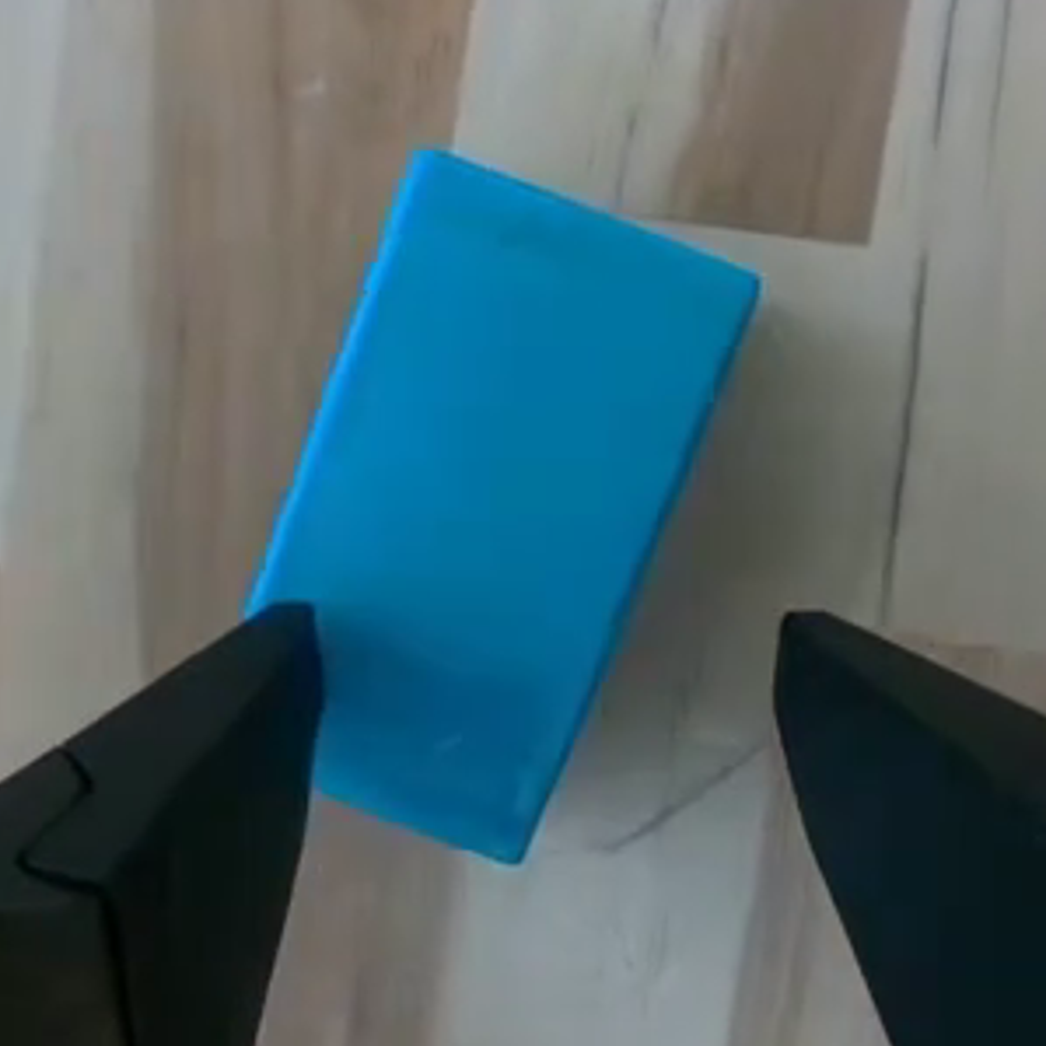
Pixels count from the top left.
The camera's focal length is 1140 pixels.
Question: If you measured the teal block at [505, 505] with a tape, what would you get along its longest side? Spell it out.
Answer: six centimetres

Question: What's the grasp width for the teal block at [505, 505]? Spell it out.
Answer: three centimetres

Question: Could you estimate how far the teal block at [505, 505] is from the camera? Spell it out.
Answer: ten centimetres

